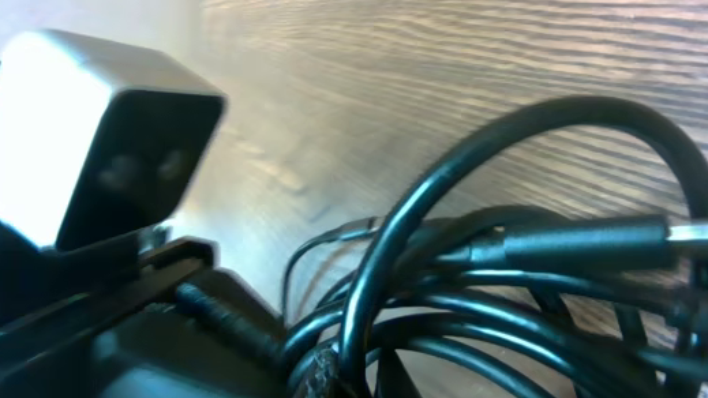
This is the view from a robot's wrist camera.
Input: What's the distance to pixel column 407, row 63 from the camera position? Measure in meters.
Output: Its depth is about 0.224m.
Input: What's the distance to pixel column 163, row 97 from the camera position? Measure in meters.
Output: Its depth is about 0.097m.
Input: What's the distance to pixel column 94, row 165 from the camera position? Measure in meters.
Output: Its depth is about 0.091m.
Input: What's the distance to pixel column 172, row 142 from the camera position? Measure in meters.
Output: Its depth is about 0.108m.
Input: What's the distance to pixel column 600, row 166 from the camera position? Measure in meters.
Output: Its depth is about 0.134m.
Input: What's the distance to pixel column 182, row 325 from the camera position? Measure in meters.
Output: Its depth is about 0.116m.
